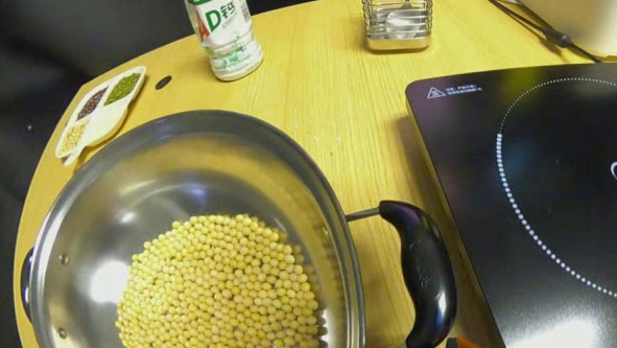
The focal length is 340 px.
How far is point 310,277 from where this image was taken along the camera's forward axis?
212 millimetres

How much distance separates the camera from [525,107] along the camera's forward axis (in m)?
0.193

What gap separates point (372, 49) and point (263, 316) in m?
0.338

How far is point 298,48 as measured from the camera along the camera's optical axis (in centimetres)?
42.0

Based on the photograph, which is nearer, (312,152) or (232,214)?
(232,214)

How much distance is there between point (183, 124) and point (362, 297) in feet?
0.633

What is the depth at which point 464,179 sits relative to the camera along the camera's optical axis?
0.576 ft

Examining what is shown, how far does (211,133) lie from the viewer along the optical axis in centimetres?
23.9

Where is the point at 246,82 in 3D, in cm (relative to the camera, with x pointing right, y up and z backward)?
(-8.3, 12.4, -39.6)

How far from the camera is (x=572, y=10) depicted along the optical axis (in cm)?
26.6

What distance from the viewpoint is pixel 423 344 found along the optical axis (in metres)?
0.104

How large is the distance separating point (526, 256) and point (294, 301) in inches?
5.78

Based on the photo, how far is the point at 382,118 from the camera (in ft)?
0.965

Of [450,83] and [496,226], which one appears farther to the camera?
[450,83]

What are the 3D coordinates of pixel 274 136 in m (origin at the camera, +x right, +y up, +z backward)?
(-0.022, 0.026, -0.204)

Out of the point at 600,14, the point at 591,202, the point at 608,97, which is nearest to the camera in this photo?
the point at 591,202

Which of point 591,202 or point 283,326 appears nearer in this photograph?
point 591,202

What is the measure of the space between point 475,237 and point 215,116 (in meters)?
0.191

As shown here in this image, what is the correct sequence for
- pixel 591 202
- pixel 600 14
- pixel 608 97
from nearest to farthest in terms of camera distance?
pixel 591 202, pixel 608 97, pixel 600 14

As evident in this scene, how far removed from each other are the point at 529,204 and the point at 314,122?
212 mm

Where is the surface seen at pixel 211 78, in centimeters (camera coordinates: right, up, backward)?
(-14.1, 14.0, -42.6)

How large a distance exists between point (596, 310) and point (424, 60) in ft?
1.071

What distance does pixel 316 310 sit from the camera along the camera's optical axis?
200 millimetres
